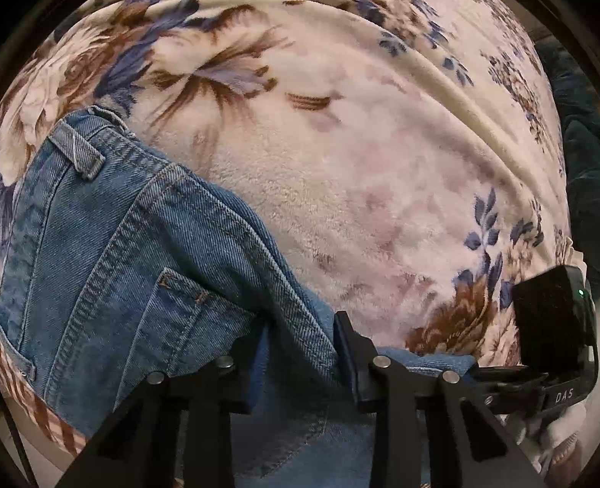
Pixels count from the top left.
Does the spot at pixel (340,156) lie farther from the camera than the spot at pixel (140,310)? Yes
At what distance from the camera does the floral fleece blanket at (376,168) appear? I'd estimate 6.0 in.
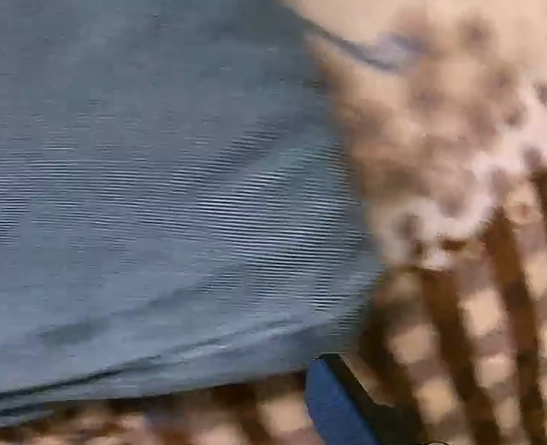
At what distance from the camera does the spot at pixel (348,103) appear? I'd estimate 5.8 in.
